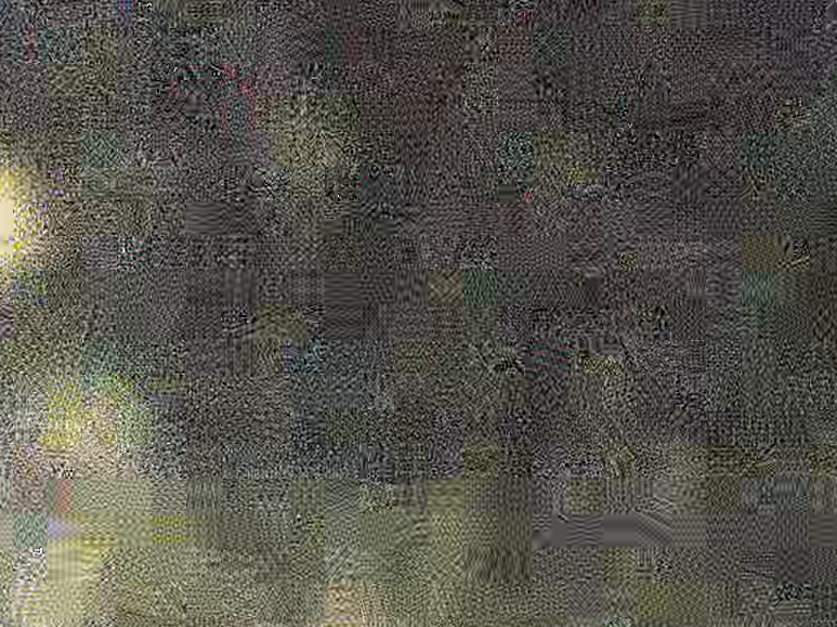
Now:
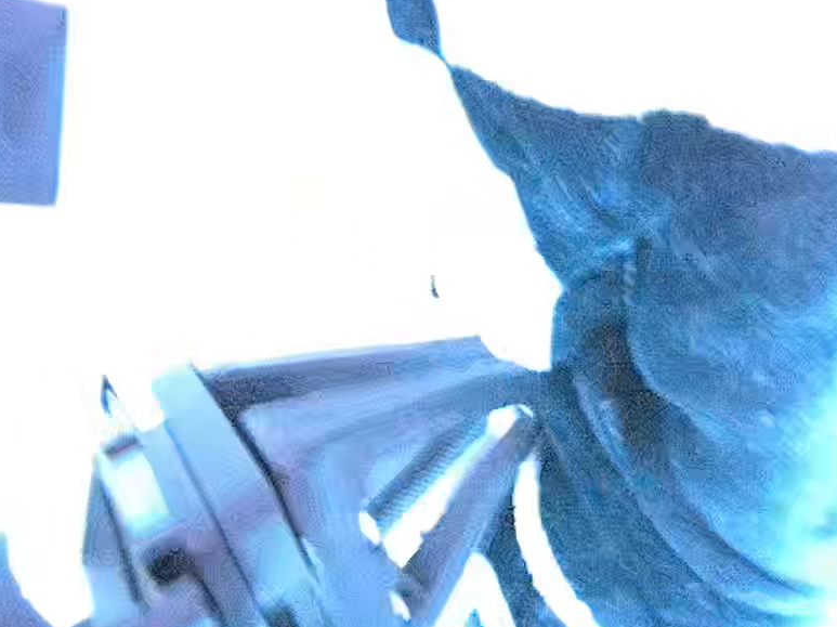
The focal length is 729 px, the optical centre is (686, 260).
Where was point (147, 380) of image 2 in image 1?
moved
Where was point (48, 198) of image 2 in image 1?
moved
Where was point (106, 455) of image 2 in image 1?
moved
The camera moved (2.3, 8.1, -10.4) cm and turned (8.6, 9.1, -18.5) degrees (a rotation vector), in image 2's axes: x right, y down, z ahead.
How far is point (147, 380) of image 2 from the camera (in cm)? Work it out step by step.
Same point in image 1: it moved, so can't triangulate
Depth ≈ 15.4 cm
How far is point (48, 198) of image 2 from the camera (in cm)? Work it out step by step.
Same point in image 1: it moved, so can't triangulate
Depth ≈ 12.2 cm
